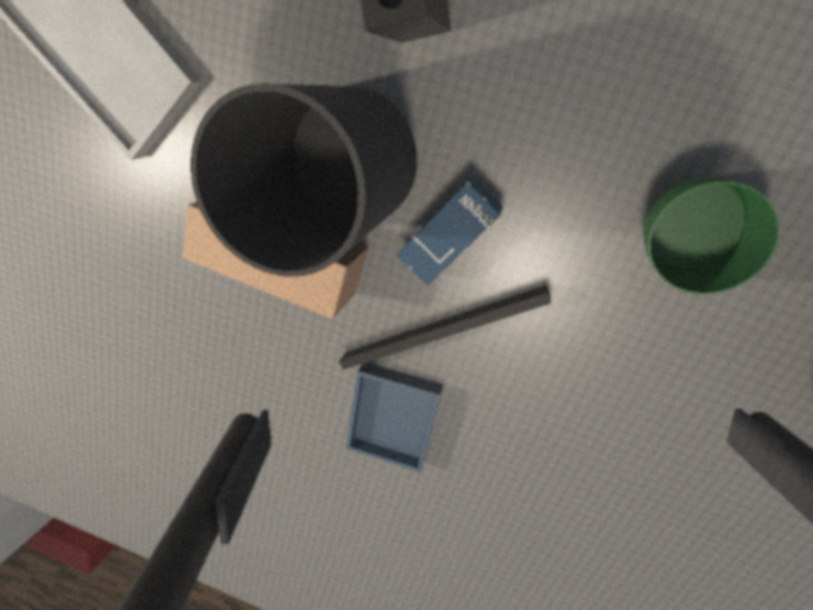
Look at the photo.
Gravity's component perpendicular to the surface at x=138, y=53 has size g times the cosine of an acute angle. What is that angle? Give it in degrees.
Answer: 0°
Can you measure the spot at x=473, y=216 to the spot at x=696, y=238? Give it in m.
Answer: 0.14 m
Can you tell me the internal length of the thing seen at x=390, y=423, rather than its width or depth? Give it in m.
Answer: 0.08 m
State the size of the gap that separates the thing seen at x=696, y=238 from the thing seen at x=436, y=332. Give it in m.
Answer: 0.07 m
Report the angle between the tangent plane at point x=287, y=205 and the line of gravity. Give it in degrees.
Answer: 0°
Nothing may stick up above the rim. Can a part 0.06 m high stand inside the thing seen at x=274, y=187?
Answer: Yes
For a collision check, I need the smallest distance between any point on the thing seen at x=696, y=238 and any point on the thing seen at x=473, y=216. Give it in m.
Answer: 0.09 m
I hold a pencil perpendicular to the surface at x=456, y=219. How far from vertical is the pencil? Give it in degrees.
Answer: 0°
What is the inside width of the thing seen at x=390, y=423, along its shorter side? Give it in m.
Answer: 0.06 m
